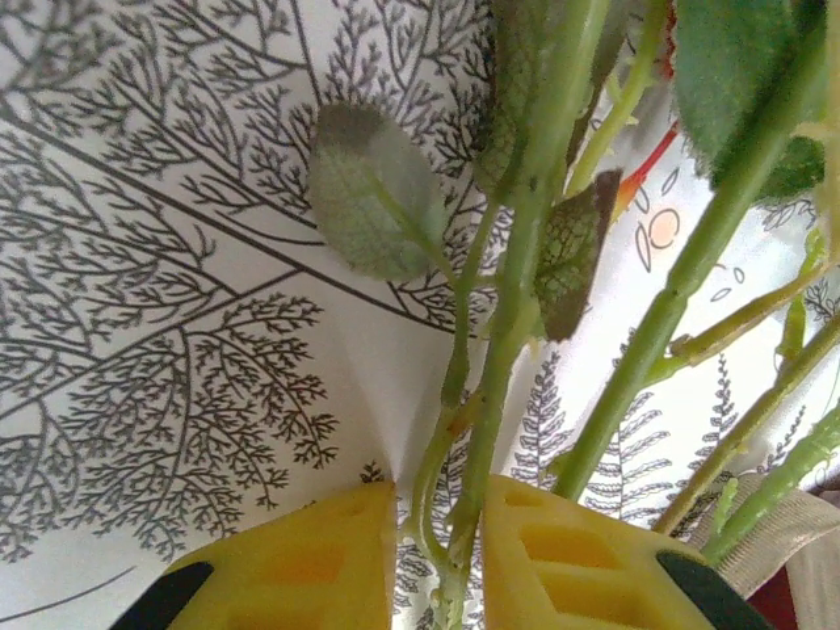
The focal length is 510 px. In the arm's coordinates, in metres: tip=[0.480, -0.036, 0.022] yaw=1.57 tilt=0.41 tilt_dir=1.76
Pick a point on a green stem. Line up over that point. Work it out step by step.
Green stem: at (765, 141)
Going straight down, the gripper lands at: (429, 495)
Gap right in the image ≈ 0.031 m
Gap up in the image ≈ 0.063 m
Image right, in the arm's axes = (cos(yaw), sin(yaw)) = (cos(1.57), sin(1.57)) = (0.001, 1.000)
Image up, in the arm's axes = (-sin(yaw), cos(yaw)) = (-1.000, 0.001)
Move = gap right * image right + gap up * image up = 0.031 * (0.001, 1.000) + 0.063 * (-1.000, 0.001) = (-0.063, 0.031) m
Goal = tip + move = (0.480, -0.036) + (-0.063, 0.031) = (0.417, -0.005) m
Length of the move = sqrt((-0.063)^2 + 0.031^2) = 0.070 m
Lined up to begin with (within 0.02 m)? 0.070 >= 0.02, so no
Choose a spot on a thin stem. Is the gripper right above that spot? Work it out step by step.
Thin stem: at (620, 114)
Going straight down, the gripper lands at: (429, 495)
Gap right in the image ≈ 0.032 m
Gap up in the image ≈ 0.066 m
Image right, in the arm's axes = (cos(yaw), sin(yaw)) = (cos(1.57), sin(1.57)) = (0.001, 1.000)
Image up, in the arm's axes = (-sin(yaw), cos(yaw)) = (-1.000, 0.001)
Move = gap right * image right + gap up * image up = 0.032 * (0.001, 1.000) + 0.066 * (-1.000, 0.001) = (-0.066, 0.032) m
Goal = tip + move = (0.480, -0.036) + (-0.066, 0.032) = (0.414, -0.004) m
Length of the move = sqrt((-0.066)^2 + 0.032^2) = 0.073 m
Lined up (within 0.02 m)? 0.073 >= 0.02, so no
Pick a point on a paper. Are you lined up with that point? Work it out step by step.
Paper: at (205, 377)
Going straight down, the gripper lands at: (429, 495)
Gap right in the image ≈ -0.034 m
Gap up in the image ≈ 0.033 m
Image right, in the arm's axes = (cos(yaw), sin(yaw)) = (cos(1.57), sin(1.57)) = (0.001, 1.000)
Image up, in the arm's axes = (-sin(yaw), cos(yaw)) = (-1.000, 0.001)
Move = gap right * image right + gap up * image up = -0.034 * (0.001, 1.000) + 0.033 * (-1.000, 0.001) = (-0.033, -0.034) m
Goal = tip + move = (0.480, -0.036) + (-0.033, -0.034) = (0.447, -0.070) m
Length of the move = sqrt((-0.033)^2 + (-0.034)^2) = 0.047 m
Lined up (within 0.02 m)? 0.047 >= 0.02, so no
